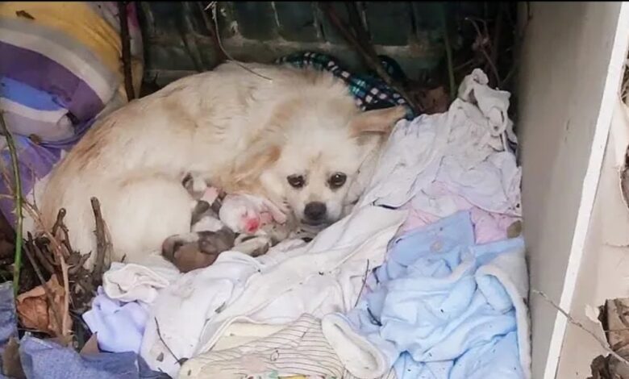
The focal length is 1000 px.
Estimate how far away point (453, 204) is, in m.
1.99
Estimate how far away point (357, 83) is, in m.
2.25
